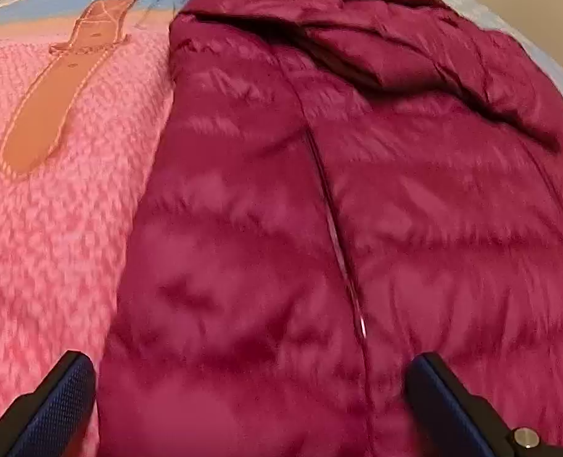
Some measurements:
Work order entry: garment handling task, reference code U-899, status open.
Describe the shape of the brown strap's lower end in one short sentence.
The lower end of the strap is rounded.
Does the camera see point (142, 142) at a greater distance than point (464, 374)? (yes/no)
Yes
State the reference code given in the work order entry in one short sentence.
The reference code is U-899.
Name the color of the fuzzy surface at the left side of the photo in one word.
Pink
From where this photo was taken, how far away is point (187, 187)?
0.131 meters
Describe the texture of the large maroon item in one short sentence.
It is smooth and slightly shiny, with puffy quilted sections.
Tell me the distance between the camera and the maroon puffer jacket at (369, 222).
0.138 meters
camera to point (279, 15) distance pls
0.223 meters
